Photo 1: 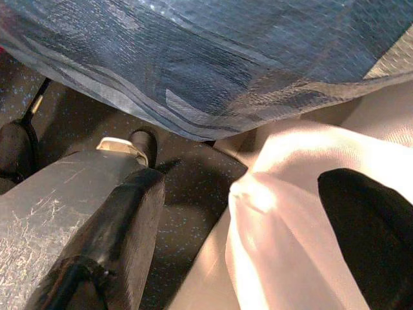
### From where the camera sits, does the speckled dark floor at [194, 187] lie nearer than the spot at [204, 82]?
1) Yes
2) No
2)

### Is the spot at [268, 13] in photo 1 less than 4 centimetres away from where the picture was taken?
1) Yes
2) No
2)

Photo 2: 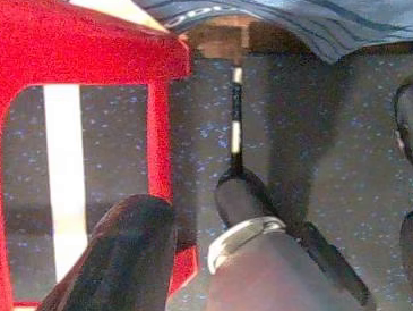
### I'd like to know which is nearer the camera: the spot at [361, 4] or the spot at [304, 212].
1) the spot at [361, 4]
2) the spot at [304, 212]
1)

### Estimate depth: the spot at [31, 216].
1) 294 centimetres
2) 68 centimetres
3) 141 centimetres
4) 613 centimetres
2)

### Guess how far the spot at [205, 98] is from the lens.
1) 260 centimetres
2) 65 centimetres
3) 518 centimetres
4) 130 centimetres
2)

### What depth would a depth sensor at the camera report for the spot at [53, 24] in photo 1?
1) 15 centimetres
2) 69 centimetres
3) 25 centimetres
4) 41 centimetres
1)

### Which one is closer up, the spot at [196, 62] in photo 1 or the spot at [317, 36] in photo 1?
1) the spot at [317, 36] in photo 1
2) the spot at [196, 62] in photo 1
1)

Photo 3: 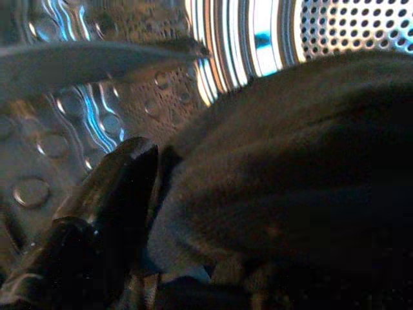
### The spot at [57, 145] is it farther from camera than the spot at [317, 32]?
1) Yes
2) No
2)

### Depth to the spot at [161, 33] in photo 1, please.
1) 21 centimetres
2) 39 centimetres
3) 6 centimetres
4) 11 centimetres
4)

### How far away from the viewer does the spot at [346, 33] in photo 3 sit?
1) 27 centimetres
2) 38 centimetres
2)

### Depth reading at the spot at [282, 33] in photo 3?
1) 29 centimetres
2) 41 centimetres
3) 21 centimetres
2)

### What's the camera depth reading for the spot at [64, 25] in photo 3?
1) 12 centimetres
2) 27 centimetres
2)

